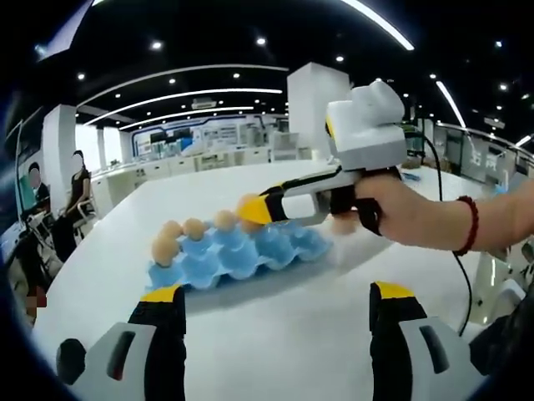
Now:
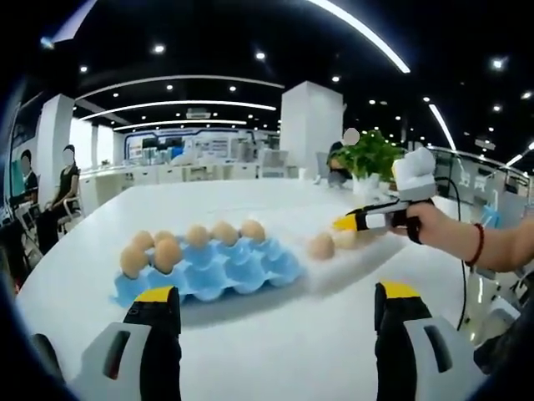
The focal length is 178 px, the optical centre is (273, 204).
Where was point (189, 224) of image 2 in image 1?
[214, 210]
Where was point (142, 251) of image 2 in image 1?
[172, 239]
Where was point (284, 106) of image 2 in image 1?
[290, 88]
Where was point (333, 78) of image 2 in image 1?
[337, 58]
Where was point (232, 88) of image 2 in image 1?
[235, 75]
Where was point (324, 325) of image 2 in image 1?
[352, 295]
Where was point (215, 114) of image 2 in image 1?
[221, 102]
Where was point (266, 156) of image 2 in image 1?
[276, 139]
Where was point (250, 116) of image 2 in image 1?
[257, 101]
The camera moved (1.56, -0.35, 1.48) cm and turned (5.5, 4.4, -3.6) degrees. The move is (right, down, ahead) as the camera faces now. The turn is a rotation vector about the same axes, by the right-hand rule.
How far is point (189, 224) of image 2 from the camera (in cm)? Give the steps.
Same point in image 1: (214, 210)
Lens distortion: too large to triangulate
Estimated depth ~ 40.0 cm
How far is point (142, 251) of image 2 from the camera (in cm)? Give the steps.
Same point in image 1: (172, 239)
Lens distortion: too large to triangulate
Estimated depth ~ 18.0 cm
